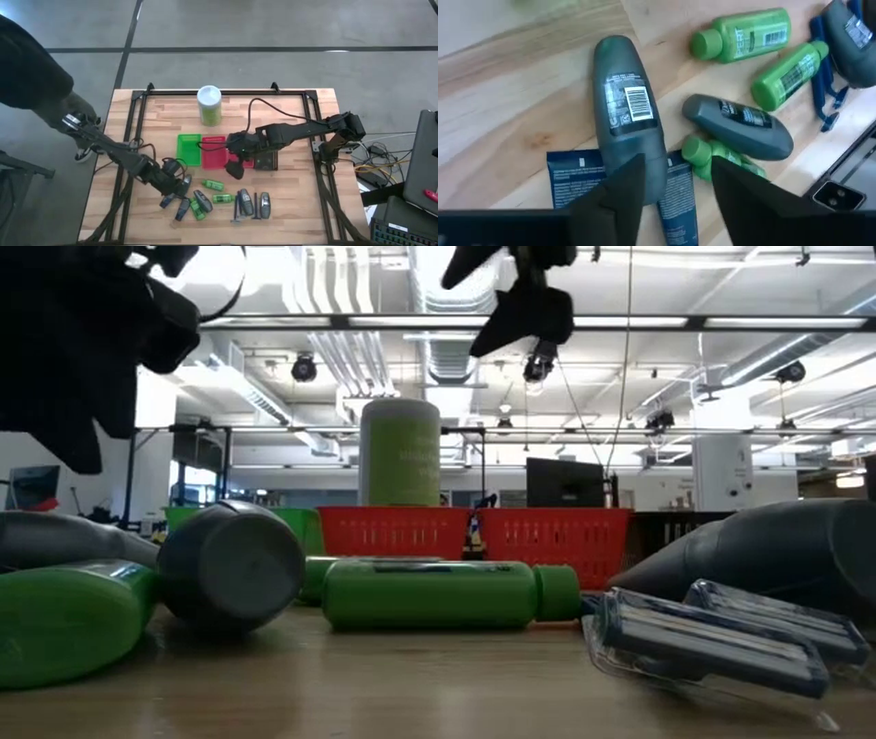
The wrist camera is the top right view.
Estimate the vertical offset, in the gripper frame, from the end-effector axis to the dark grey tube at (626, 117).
It's 13 mm up.

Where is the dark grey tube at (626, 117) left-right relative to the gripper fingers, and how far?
About 30 mm left, I think.

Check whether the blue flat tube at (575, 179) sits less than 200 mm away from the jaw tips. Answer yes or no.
yes

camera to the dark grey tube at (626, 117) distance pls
I'd estimate 137 mm.

